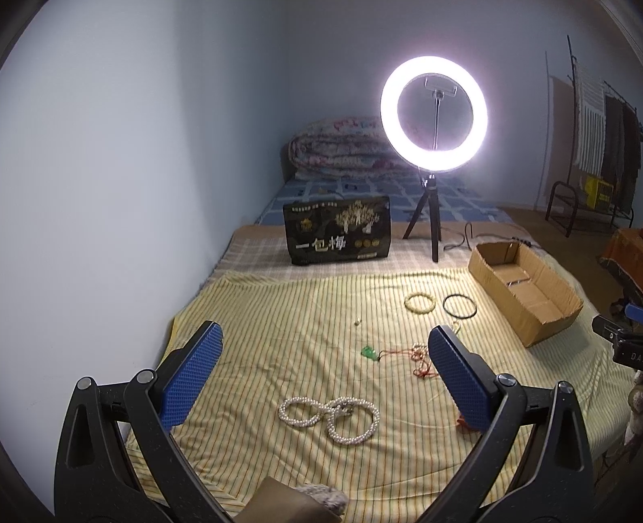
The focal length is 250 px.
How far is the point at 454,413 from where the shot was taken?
252mm

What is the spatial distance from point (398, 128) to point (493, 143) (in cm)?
170.0

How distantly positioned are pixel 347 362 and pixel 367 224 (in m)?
0.313

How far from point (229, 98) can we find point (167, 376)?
774 mm

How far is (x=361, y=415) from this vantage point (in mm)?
276

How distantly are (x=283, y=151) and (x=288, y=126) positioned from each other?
23.4cm

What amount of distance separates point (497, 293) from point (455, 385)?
0.423 metres

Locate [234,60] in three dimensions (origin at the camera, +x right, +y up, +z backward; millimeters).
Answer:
(-282, 641, -569)

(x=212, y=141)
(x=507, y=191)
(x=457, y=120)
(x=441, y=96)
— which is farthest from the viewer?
(x=507, y=191)

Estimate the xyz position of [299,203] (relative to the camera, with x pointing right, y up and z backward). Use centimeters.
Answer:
(-4.6, 12.2, -51.6)

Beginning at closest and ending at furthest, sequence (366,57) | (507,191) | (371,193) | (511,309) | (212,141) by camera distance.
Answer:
(511,309)
(212,141)
(371,193)
(366,57)
(507,191)

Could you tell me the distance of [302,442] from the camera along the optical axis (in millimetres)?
246

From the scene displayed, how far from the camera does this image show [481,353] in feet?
1.058

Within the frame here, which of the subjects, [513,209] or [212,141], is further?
[513,209]

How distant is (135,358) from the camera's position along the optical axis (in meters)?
0.299

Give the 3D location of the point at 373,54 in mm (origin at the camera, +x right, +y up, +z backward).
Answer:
(335, 1333, -1171)

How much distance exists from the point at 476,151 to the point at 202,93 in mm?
670

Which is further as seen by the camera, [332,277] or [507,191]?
[507,191]

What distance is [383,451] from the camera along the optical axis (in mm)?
228

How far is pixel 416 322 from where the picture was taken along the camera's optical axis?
0.402 metres

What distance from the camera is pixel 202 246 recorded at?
540mm

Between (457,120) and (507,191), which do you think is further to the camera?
(507,191)

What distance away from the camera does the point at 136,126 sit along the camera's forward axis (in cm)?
28.5
